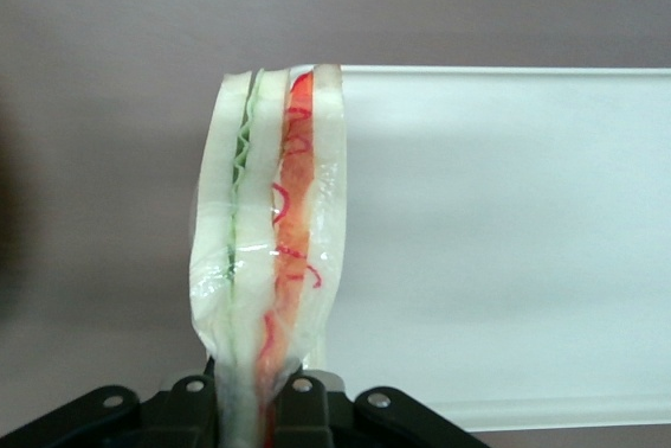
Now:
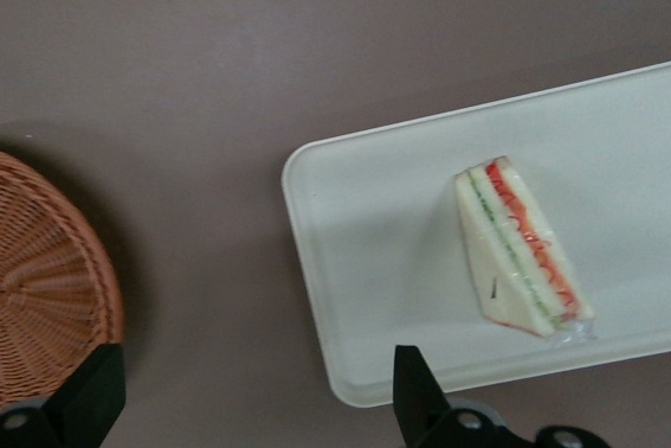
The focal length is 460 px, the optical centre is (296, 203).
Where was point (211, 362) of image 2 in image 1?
[96, 349]
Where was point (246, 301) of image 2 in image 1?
[163, 276]
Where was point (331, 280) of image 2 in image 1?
hidden
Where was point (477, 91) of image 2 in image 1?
[540, 51]
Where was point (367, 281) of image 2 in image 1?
hidden
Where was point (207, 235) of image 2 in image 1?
[124, 171]
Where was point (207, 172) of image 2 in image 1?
[141, 78]
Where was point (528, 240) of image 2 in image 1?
moved
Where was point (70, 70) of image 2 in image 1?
out of view
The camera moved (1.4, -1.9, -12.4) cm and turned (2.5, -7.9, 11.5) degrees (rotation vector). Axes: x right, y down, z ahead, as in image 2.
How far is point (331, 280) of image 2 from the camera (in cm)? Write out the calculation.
In image 1: hidden, so can't triangulate
Estimated depth ≈ 42.9 cm
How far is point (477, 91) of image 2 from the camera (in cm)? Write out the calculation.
In image 1: (540, 51)
Lens distortion: small
Corrected for the turn = (540, 51) rotated by (-2.5, 7.9, -11.5) degrees = (586, 6)
Shift in x = 586 - 477 = 109 px
Pixels from centre = 586 - 296 = 290 px
Depth = (focal length · move right - pixels from centre · move ahead) / shift = (460 · 1.4 - 290 · (-12.4)) / 109 = (644 - (-3596)) / 109 = 4240 / 109 = 38.9 cm
